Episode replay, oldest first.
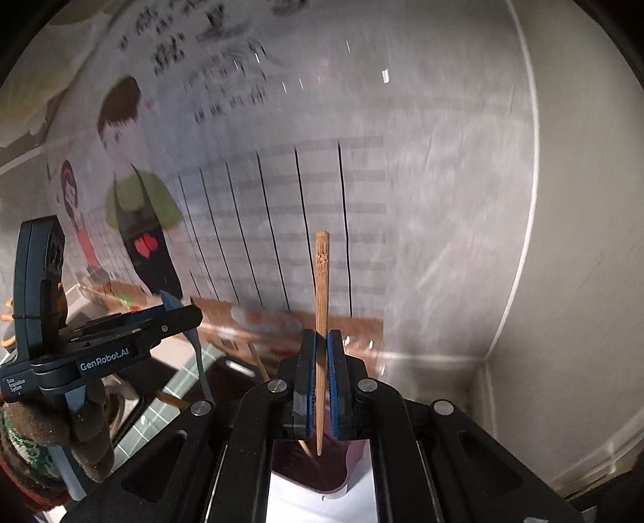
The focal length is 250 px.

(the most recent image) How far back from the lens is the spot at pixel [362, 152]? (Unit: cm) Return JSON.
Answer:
{"estimate_cm": 19.3}
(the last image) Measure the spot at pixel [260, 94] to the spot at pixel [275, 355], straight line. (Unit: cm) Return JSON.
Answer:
{"estimate_cm": 34.2}
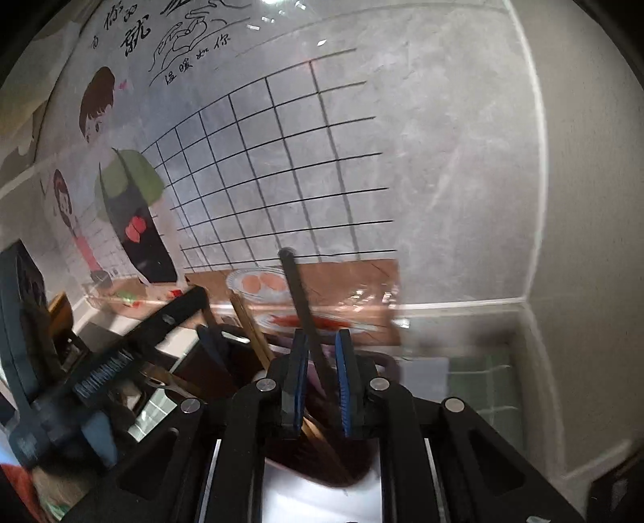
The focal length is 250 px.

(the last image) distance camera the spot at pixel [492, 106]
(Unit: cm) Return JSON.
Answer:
{"estimate_cm": 12.4}
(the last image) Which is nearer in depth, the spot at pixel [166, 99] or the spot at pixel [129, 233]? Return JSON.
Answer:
{"estimate": "spot at pixel [166, 99]"}
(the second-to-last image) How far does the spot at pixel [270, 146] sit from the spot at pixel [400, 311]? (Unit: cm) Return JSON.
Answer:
{"estimate_cm": 22.3}
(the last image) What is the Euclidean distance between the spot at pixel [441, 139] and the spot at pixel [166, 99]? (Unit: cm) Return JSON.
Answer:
{"estimate_cm": 28.1}
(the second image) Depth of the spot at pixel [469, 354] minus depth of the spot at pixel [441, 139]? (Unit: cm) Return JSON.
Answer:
{"estimate_cm": 7.7}
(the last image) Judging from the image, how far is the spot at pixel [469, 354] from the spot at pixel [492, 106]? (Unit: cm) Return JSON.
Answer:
{"estimate_cm": 24.7}
